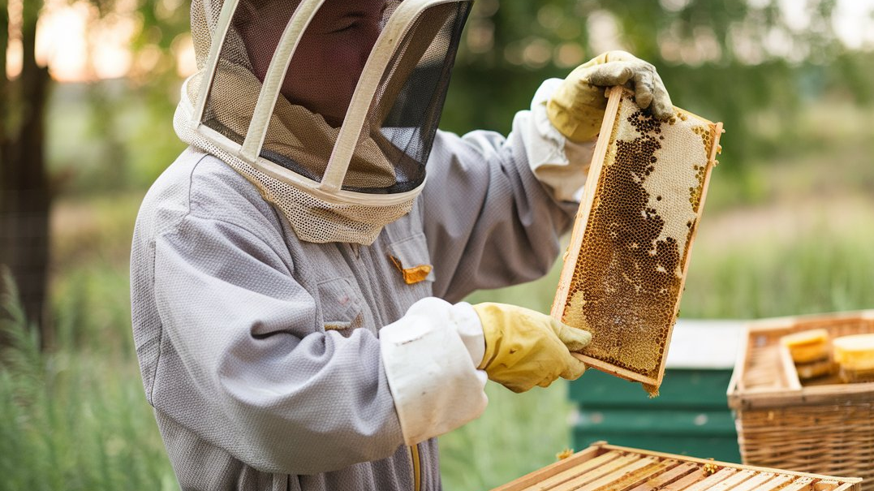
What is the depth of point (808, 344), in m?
3.311
